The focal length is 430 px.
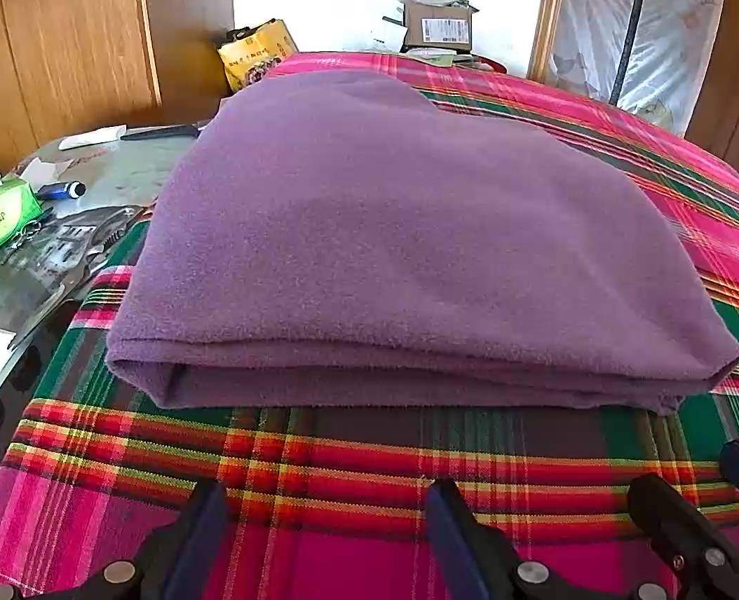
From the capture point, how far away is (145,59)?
0.759 meters

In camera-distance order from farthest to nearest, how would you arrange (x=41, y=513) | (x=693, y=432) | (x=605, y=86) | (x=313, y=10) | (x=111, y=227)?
(x=605, y=86) > (x=313, y=10) > (x=111, y=227) > (x=693, y=432) > (x=41, y=513)

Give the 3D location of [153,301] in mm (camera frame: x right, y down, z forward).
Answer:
(-64, -1, 117)

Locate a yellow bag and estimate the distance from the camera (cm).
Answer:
[259,52], 109.0 cm

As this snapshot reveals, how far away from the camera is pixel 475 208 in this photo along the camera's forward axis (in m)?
0.150

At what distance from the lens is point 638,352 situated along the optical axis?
0.404ft

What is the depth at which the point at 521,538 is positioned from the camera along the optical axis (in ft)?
0.368

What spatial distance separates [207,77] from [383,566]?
4.233ft

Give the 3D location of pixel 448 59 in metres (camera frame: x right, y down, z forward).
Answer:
(0.231, -0.683, 1.060)

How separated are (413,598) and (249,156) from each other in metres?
0.161

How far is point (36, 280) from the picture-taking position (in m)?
0.347

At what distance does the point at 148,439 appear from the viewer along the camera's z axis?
0.124 m

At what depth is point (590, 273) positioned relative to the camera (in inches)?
5.65

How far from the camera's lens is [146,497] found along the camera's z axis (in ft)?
0.360

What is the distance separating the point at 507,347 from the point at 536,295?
2.4 centimetres

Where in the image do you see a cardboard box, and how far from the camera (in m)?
(437, 27), 1.043 m

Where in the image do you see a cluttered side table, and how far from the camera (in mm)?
(101, 178), 498 mm

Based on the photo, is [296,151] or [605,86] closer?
[296,151]

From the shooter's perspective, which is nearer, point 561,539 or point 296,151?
point 561,539

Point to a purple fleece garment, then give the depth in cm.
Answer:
[402, 234], 13.2 cm

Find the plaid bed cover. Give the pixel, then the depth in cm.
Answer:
(332, 584), 9.9 cm
